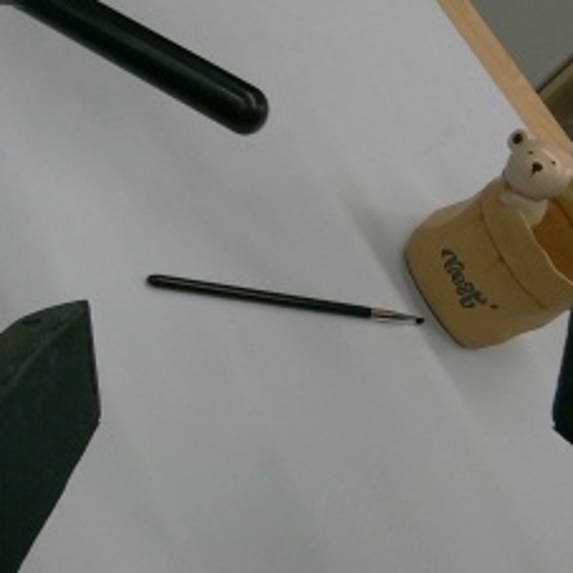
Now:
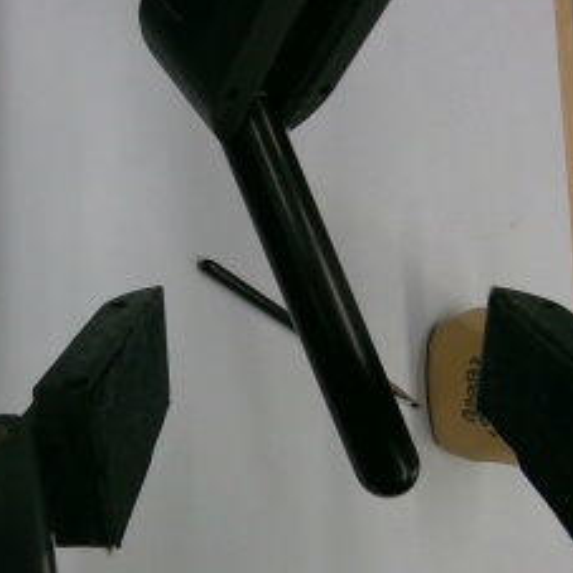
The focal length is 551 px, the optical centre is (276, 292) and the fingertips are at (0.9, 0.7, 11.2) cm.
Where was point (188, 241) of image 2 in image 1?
[126, 262]
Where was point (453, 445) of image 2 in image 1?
[472, 337]
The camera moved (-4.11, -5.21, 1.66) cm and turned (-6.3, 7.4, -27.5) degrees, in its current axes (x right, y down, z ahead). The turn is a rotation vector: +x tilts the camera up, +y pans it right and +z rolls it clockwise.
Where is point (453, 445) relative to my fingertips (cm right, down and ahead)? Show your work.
Match in image 1: (472, 337)
Lens distortion: small
Corrected for the turn = (472, 337) rotated by (6.3, -7.4, 27.5) degrees = (369, 343)
Shift in y = 343 − 445 = -102 px
Pixels from centre = 343 − 292 = 51 px
Depth = (focal length × move down − pixels from centre × move ahead) / shift = (551 × (-5.21) − 51 × 1.66) / (-102) = (-2870.71 − 84.66) / (-102) = -2955.37 / (-102) = 29.0 cm
Right of the camera = (x − centre x) × depth / focal length = (453 − 276) × 29.0 / 551 = 9.3 cm
Down from the camera = (y − centre y) × depth / focal length = (445 − 292) × 29.0 / 551 = 8.1 cm
From the fingertips = (right, down, depth) − fingertips = (9.3, 8.1, 29.0) − (0.9, 0.7, 11.2) = (8.4, 7.4, 17.8) cm
If I closed now, would that point be between the fingertips? no
